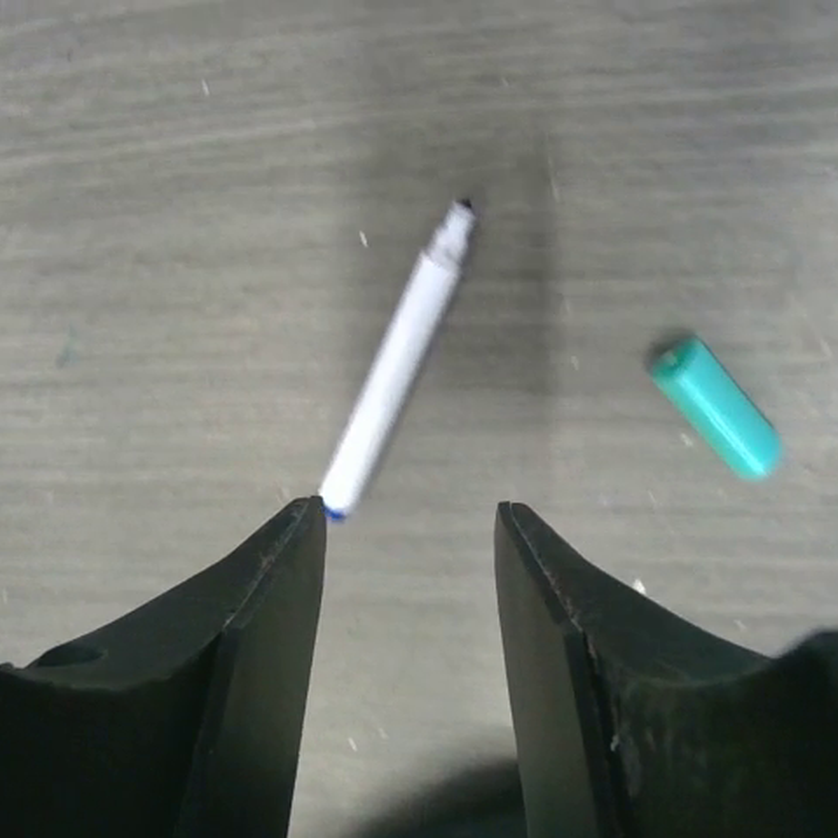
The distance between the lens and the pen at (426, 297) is 16.5cm.
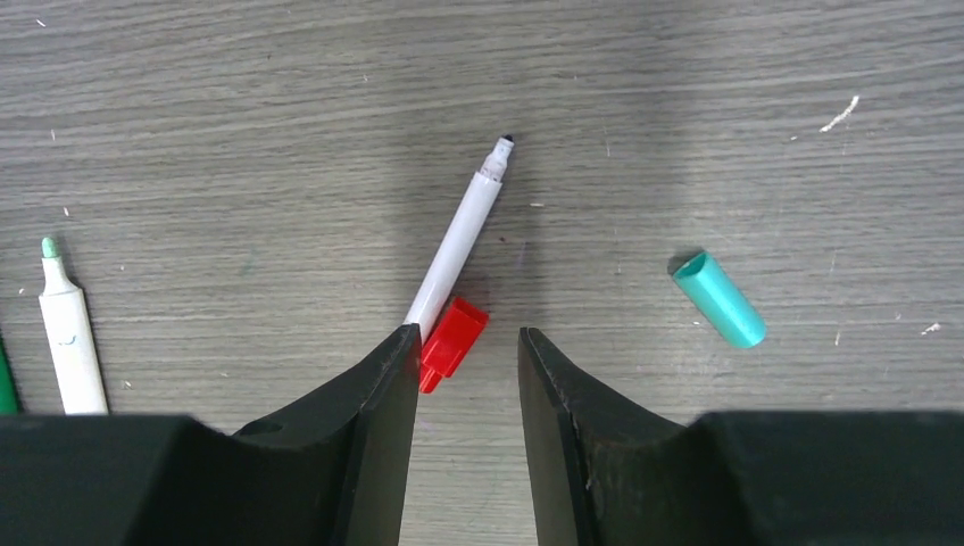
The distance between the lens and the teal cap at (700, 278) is 14.3cm.
